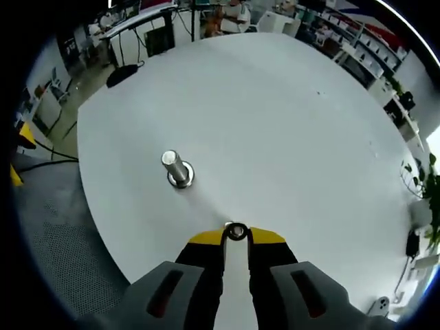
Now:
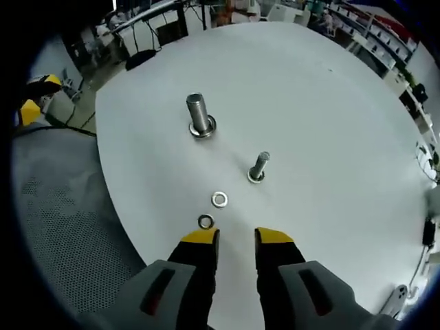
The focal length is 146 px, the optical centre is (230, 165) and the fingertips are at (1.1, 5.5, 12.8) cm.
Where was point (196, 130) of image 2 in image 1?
[174, 179]
